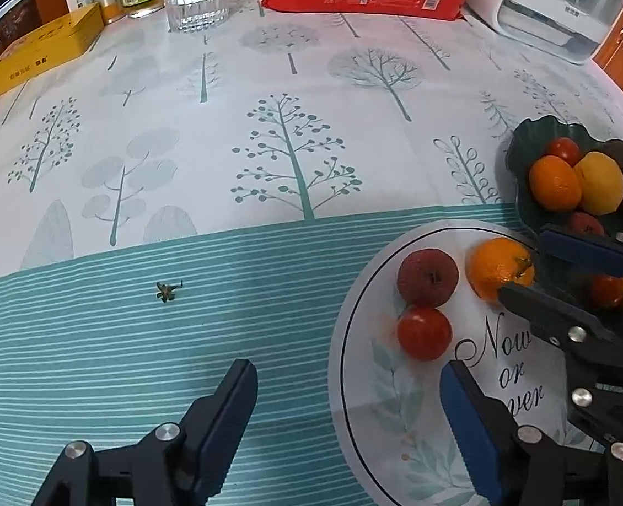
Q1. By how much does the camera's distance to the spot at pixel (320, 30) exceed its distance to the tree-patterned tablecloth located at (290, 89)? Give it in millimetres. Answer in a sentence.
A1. The camera's distance to the spot at pixel (320, 30) is greater than its distance to the tree-patterned tablecloth located at (290, 89) by 63mm.

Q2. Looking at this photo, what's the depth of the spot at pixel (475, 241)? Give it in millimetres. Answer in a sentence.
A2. The spot at pixel (475, 241) sits 206mm from the camera.

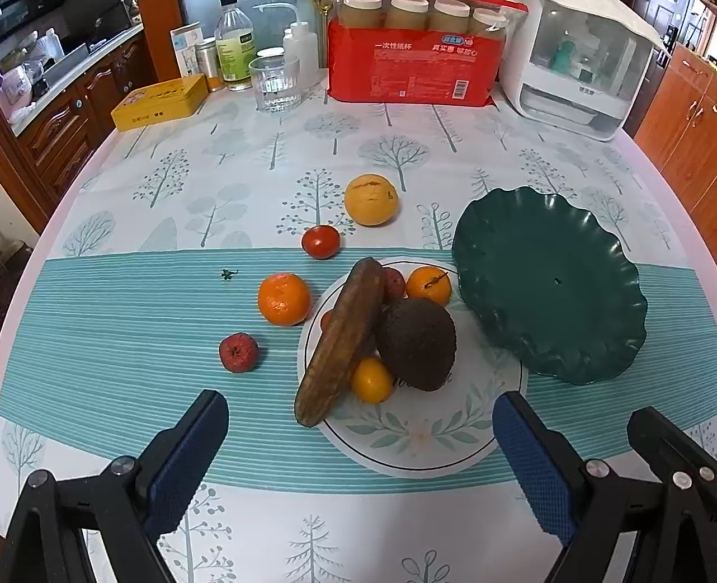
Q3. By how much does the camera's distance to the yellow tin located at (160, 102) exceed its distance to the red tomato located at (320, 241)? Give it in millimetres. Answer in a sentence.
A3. The camera's distance to the yellow tin located at (160, 102) is greater than its distance to the red tomato located at (320, 241) by 156mm.

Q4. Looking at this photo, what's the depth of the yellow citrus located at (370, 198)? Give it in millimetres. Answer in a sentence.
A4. The yellow citrus located at (370, 198) sits 324mm from the camera.

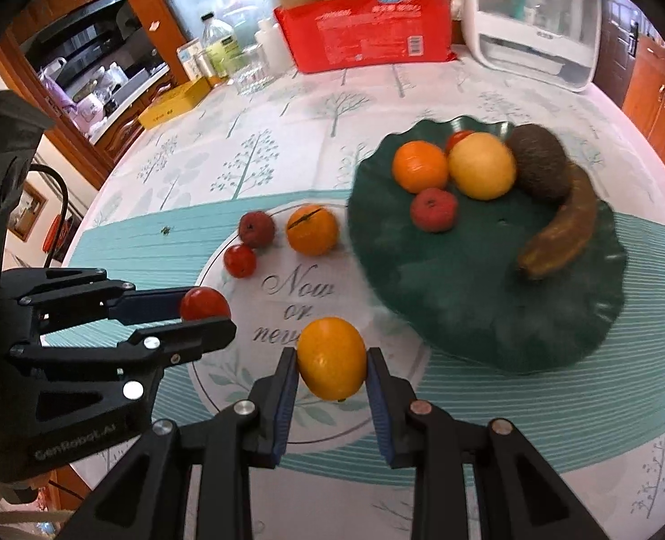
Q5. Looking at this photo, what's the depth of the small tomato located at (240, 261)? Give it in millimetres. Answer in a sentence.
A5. The small tomato located at (240, 261) sits 207mm from the camera.

